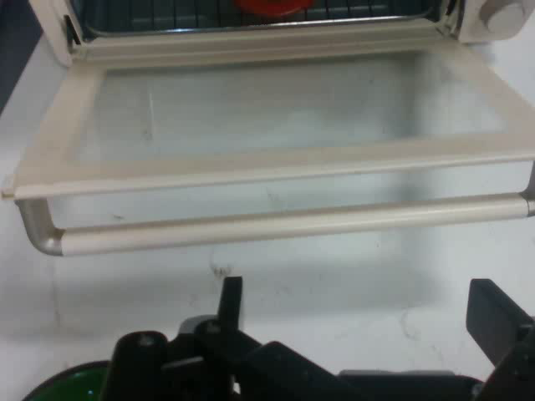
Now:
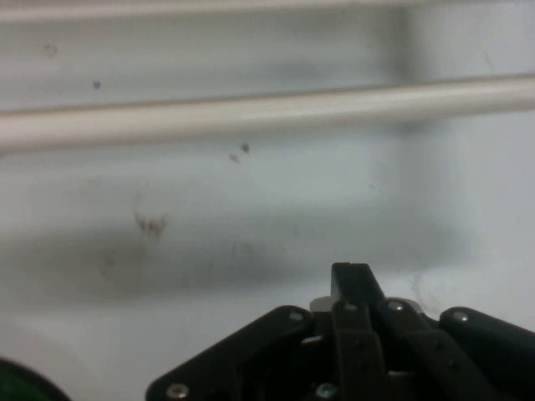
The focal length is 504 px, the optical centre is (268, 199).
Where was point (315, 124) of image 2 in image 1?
[330, 230]
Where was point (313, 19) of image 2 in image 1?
[336, 109]
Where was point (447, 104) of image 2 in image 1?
[411, 218]
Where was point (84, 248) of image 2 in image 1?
[179, 282]
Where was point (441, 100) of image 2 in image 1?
[407, 216]
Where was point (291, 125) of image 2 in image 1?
[315, 230]
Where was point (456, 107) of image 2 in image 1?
[416, 220]
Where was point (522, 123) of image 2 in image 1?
[488, 193]
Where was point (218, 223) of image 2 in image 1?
[266, 266]
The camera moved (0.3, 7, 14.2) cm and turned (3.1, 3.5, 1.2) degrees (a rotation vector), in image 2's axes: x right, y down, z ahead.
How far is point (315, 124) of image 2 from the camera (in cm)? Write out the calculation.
Same point in image 1: (330, 230)
Lens distortion: small
Without the rotation = (330, 230) rotated by (-3.1, -3.5, -1.2) degrees = (300, 256)
Shift in y = 256 − 124 = 132 px
Pixels from centre = 256 − 199 = 57 px
Depth = (focal length × move down − pixels from centre × move ahead) ÷ shift = (504 × 7 − 57 × 14.2) ÷ 132 = (3528 − 809.4) ÷ 132 = 2718.6 ÷ 132 = 20.6 cm
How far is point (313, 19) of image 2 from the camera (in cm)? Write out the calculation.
Same point in image 1: (336, 109)
Lens distortion: small
Without the rotation = (336, 109) rotated by (-3.1, -3.5, -1.2) degrees = (303, 136)
Shift in y = 136 − 19 = 117 px
Pixels from centre = 136 − 199 = -63 px
Depth = (focal length × move down − pixels from centre × move ahead) ÷ shift = (504 × 7 − (-63) × 14.2) ÷ 117 = (3528 − (-894.6)) ÷ 117 = 4422.6 ÷ 117 = 37.8 cm
